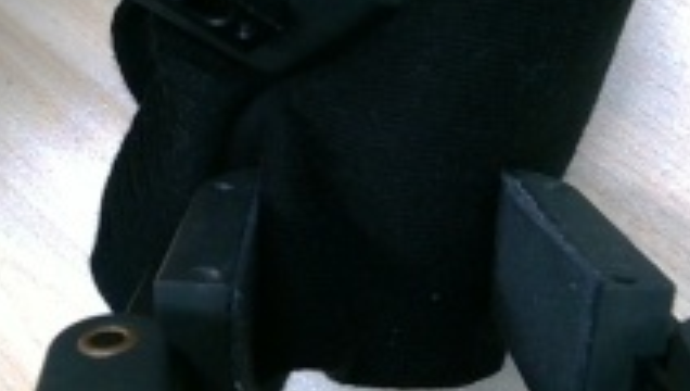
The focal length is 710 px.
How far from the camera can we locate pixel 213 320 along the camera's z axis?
0.07m

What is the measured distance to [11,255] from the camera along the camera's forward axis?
0.14 m

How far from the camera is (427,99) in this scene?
91 millimetres

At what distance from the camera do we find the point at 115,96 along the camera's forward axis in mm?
142

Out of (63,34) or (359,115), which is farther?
(63,34)

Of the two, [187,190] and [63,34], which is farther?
[63,34]

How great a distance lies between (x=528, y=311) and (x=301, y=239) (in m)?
0.03

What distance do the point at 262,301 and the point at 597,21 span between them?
5.2 cm

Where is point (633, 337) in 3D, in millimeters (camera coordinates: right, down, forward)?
(28, 14, 70)

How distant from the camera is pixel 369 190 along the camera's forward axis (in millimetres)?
85

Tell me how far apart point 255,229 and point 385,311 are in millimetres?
21

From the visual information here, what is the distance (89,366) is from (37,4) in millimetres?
110

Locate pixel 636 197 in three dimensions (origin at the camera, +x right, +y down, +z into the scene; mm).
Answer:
(49, 0, 120)

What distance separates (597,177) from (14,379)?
12.0 centimetres

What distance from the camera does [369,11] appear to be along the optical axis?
81 mm

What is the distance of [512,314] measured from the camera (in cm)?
8.7

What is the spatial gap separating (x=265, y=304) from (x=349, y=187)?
18 millimetres

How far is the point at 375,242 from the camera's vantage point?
88 millimetres

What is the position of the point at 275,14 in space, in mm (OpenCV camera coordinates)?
(-8, -20, 79)

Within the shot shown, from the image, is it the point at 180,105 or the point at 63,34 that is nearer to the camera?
the point at 180,105

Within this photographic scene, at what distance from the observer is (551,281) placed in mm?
76
